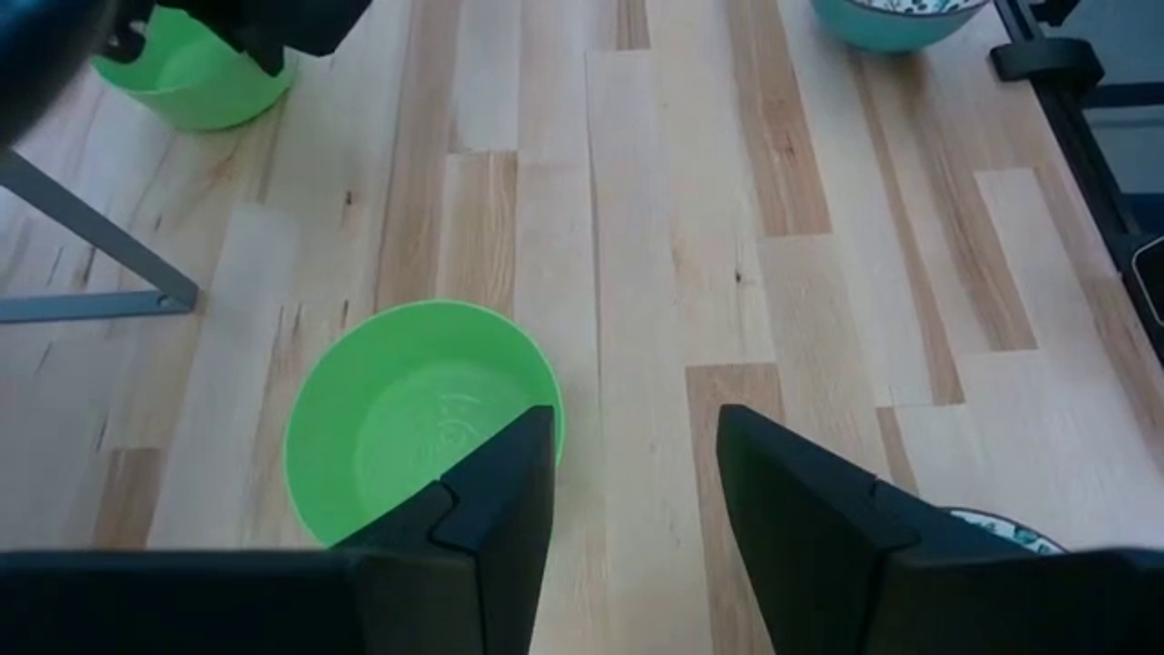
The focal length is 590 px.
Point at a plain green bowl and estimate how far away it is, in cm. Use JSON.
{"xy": [439, 372], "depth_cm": 30.1}
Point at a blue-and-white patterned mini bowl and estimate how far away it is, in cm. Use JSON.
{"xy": [886, 26], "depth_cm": 32.7}
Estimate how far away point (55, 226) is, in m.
0.358
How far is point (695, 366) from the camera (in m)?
0.299
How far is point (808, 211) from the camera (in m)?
0.333
